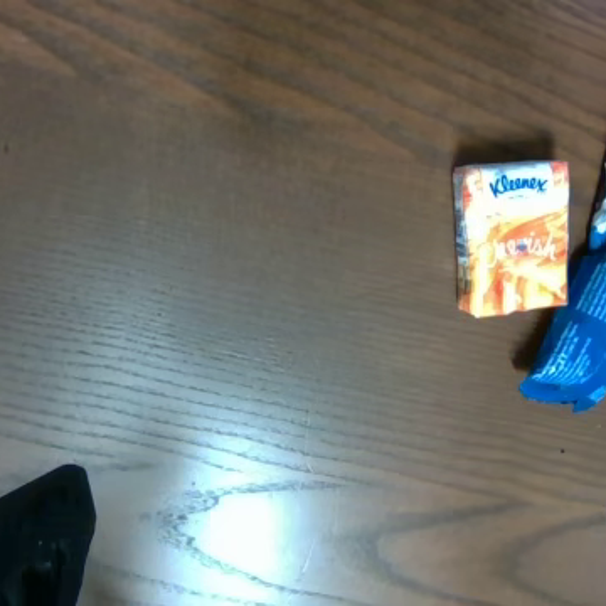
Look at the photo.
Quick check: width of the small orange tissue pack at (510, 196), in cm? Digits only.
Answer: 5.5
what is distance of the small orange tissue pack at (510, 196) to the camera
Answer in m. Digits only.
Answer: 0.261
